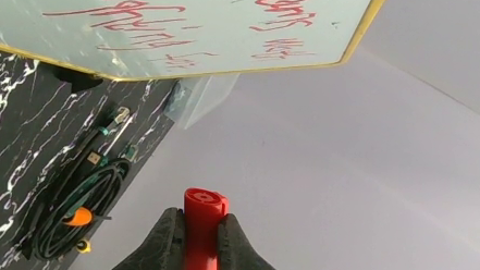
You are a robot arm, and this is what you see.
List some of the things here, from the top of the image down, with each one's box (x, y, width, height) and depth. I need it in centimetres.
coiled black cable: [19, 127, 113, 133]; 55.5 cm
orange plastic object: [65, 207, 28, 19]; 61.9 cm

